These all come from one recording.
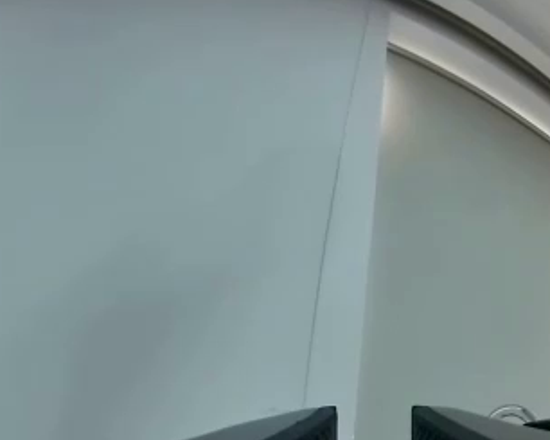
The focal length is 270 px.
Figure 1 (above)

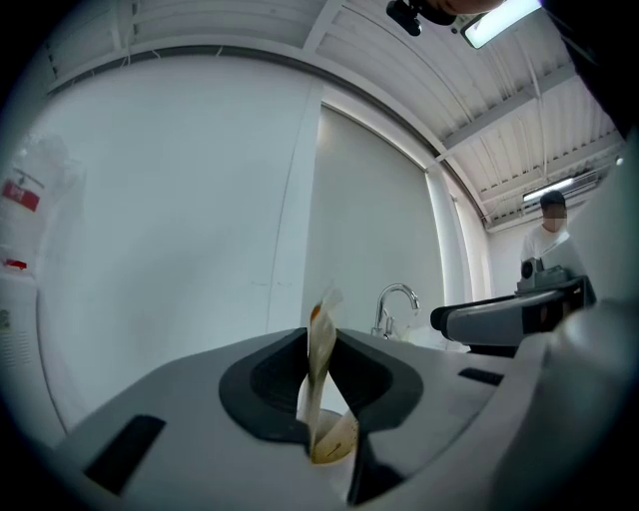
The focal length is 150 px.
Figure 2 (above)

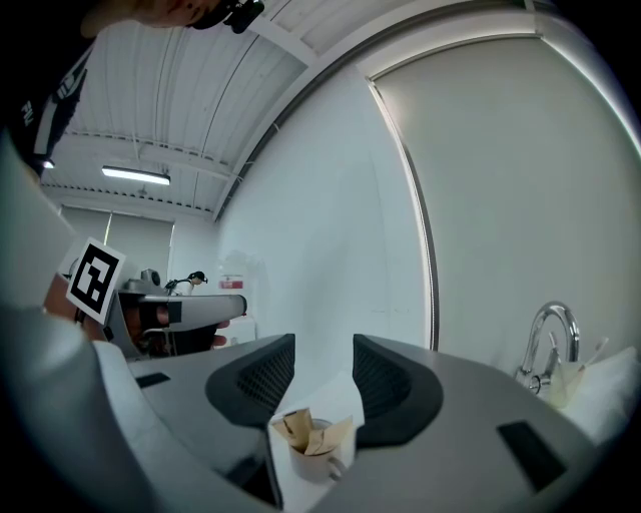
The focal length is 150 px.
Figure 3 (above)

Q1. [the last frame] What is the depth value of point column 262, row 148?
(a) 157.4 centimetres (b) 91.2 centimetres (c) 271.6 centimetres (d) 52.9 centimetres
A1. a

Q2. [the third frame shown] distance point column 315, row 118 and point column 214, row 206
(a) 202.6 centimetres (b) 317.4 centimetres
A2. b

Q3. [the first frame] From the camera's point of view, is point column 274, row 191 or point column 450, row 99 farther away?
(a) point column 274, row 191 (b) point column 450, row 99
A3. b

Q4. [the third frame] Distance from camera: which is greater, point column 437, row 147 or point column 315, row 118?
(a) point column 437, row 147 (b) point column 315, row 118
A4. b

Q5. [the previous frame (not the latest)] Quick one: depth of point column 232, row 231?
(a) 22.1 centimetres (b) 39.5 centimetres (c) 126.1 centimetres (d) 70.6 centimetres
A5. b

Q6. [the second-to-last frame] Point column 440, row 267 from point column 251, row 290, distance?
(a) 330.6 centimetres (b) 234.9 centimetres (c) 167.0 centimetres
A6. c

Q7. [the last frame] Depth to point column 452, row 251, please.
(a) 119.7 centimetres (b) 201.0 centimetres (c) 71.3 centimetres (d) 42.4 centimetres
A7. d

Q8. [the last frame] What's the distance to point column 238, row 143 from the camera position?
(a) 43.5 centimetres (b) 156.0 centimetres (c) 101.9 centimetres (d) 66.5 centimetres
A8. b

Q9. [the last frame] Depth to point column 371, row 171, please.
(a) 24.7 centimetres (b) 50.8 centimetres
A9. b

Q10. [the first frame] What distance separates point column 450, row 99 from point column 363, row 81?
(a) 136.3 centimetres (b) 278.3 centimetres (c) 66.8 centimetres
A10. c

